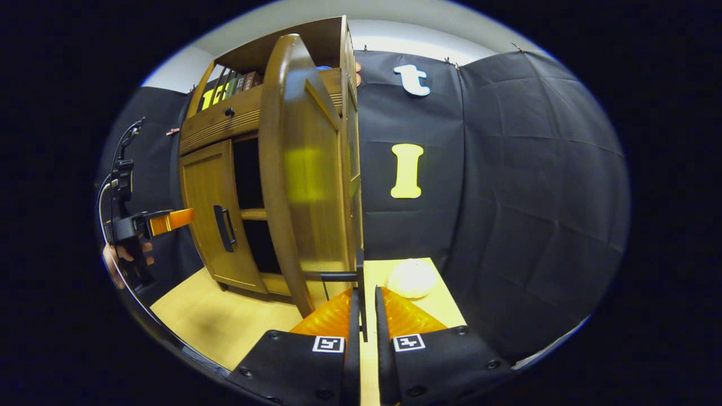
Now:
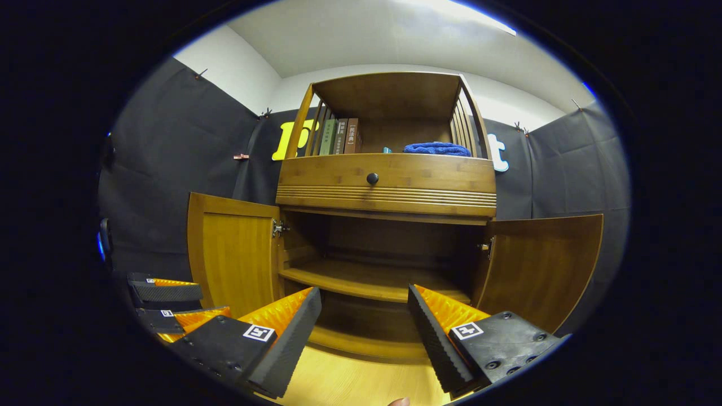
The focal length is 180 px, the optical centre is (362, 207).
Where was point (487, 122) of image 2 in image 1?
[409, 55]
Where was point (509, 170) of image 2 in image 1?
[431, 95]
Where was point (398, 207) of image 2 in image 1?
[247, 128]
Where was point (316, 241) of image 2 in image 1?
hidden
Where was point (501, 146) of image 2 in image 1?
[421, 75]
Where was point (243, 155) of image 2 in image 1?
[174, 130]
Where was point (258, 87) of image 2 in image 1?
[185, 68]
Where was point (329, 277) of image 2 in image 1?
hidden
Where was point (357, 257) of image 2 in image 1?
hidden
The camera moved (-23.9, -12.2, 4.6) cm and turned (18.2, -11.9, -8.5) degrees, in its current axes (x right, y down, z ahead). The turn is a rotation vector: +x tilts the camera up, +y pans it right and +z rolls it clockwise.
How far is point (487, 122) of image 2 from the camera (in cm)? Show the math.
In image 1: (409, 55)
Lens distortion: too large to triangulate
Depth ≈ 88.1 cm
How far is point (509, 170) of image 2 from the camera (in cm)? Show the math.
In image 1: (431, 95)
Lens distortion: too large to triangulate
Depth ≈ 81.1 cm
